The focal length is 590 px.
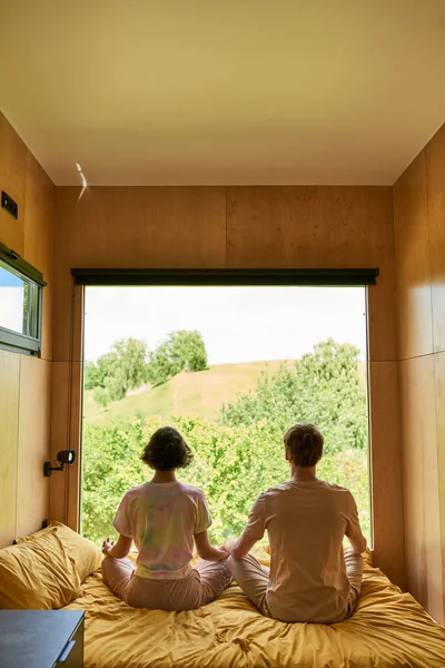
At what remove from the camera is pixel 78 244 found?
376cm

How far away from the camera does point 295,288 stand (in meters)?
3.77

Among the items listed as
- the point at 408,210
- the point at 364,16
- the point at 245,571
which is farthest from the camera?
the point at 408,210

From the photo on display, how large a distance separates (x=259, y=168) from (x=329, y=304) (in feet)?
3.12

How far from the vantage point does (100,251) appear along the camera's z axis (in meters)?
3.76

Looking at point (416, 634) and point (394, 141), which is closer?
point (416, 634)

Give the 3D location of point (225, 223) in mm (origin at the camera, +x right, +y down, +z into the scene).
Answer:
(18, -699, 3748)

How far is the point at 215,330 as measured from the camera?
12.3 feet

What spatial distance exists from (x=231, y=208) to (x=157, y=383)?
1.20 m

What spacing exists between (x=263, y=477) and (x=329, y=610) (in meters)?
1.25

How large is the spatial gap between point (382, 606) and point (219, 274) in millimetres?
2037

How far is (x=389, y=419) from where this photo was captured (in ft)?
12.0

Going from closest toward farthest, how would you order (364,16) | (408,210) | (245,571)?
(364,16) < (245,571) < (408,210)

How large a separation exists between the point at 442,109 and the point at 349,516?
6.30 feet

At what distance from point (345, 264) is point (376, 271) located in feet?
0.64

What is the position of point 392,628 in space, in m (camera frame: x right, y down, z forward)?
(0.68, 1.18, 2.38)

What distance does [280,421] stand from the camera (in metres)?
3.69

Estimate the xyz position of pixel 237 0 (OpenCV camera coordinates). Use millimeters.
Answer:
(52, -1148, 2045)

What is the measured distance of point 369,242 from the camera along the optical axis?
12.3 ft

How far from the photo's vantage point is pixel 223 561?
2902 millimetres

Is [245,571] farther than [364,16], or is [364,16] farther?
[245,571]

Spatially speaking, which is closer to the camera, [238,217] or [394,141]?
[394,141]

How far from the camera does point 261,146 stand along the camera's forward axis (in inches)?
126
